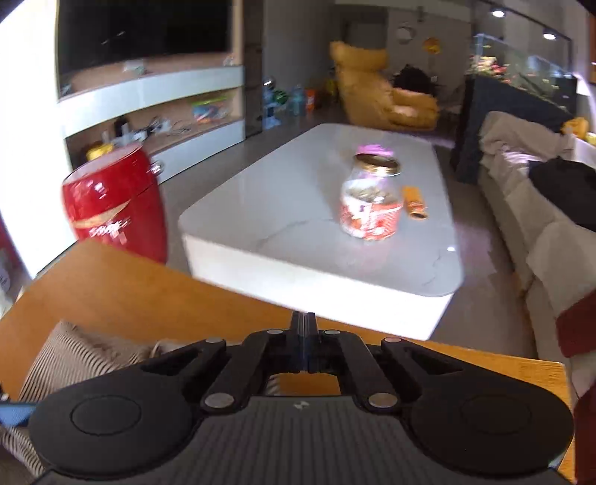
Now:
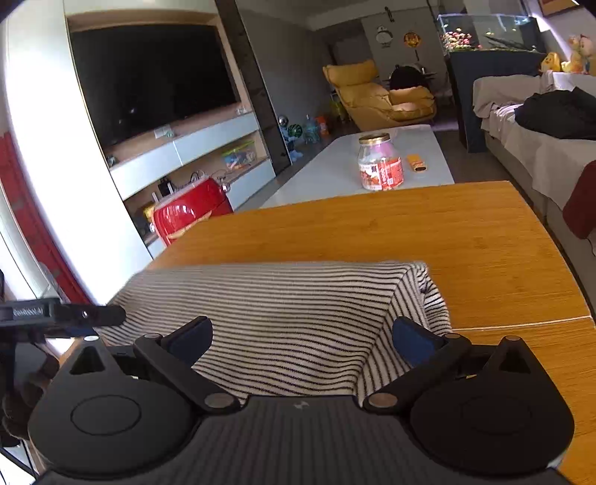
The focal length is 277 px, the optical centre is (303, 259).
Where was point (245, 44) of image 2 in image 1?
out of view
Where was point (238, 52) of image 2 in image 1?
[248, 0]
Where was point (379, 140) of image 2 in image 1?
[383, 171]
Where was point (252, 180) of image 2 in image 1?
[217, 139]
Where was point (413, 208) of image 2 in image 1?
hidden
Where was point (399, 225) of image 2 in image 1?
hidden
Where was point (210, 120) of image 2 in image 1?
[191, 64]
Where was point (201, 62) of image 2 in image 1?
[204, 0]
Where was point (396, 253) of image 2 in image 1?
out of view
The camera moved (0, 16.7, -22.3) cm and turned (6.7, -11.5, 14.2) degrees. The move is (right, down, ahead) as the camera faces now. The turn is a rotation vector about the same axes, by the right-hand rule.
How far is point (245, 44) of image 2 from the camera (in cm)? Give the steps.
Same point in image 1: out of view, so can't triangulate
Depth by eye ≈ 255.3 cm
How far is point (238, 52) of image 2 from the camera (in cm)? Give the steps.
Same point in image 1: (248, 0)
Lens distortion: too large to triangulate
Depth by eye ≈ 249.2 cm
